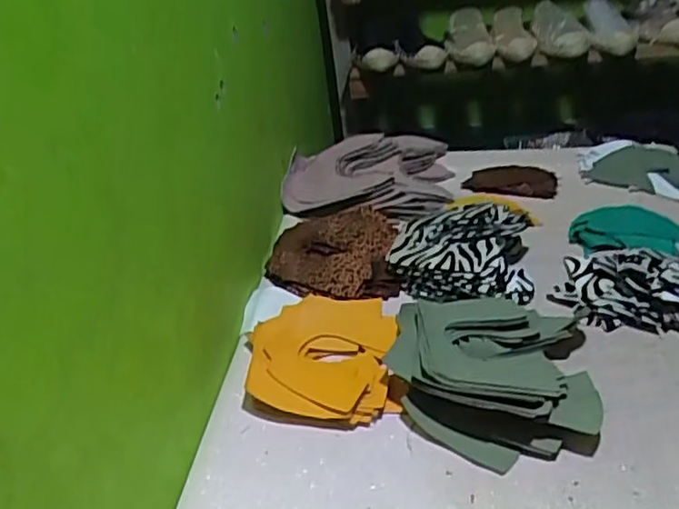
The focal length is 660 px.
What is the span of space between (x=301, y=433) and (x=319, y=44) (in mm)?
778

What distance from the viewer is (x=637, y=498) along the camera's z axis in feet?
1.871

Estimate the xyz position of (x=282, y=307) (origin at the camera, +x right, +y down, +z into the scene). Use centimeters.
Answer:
(-7.0, 6.5, 81.2)

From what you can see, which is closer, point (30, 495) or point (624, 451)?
point (30, 495)

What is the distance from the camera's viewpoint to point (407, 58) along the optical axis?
110.9 cm

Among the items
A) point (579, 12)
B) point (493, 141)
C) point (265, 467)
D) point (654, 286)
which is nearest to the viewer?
point (265, 467)

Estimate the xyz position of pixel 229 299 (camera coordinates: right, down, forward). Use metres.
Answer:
(-0.131, 0.054, 0.789)

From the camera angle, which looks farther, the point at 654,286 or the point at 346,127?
the point at 346,127

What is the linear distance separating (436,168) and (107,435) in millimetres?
703

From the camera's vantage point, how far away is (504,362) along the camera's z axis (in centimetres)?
66.3

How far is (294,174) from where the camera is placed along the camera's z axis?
3.338 feet

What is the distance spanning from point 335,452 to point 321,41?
80.0 centimetres

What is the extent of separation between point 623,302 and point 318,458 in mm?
383

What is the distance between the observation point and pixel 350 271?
822 millimetres

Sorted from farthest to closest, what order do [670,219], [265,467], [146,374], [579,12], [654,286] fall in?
[579,12] → [670,219] → [654,286] → [265,467] → [146,374]

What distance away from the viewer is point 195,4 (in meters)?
0.634

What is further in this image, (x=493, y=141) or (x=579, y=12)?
(x=493, y=141)

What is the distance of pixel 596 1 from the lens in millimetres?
1143

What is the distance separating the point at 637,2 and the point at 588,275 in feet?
2.066

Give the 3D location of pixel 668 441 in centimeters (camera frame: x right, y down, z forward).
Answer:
(30.6, 17.4, 61.7)

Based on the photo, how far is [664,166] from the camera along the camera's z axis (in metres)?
0.984

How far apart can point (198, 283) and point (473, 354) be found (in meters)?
0.305

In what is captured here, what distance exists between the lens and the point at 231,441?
654mm
